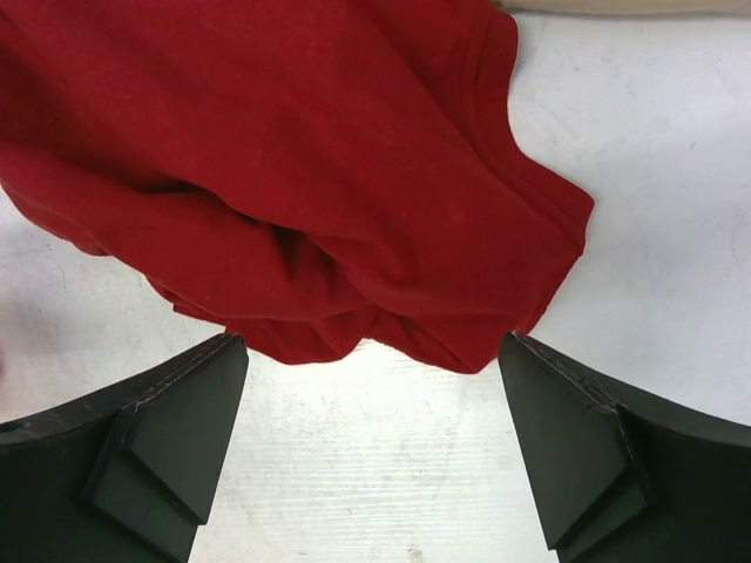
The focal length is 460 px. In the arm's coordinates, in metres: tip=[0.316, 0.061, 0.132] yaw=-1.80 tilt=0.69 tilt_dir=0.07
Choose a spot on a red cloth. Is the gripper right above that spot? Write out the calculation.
Red cloth: pixel (306, 169)
Where the gripper would land: (402, 286)
Offset right in the image ≈ -0.042 m
Offset up in the image ≈ 0.054 m
Image right, in the arm's axes = (cos(yaw), sin(yaw)) = (cos(-1.80), sin(-1.80)) = (-0.227, -0.974)
Image up, in the arm's axes = (-sin(yaw), cos(yaw)) = (0.974, -0.227)
Move = offset right * image right + offset up * image up = -0.042 * (-0.227, -0.974) + 0.054 * (0.974, -0.227) = (0.062, 0.029) m
New position = tip + move = (0.316, 0.061) + (0.062, 0.029) = (0.378, 0.090) m
Length of the move = sqrt(0.062^2 + 0.029^2) = 0.068 m
Lined up (within 0.02 m)? 0.068 >= 0.02, so no
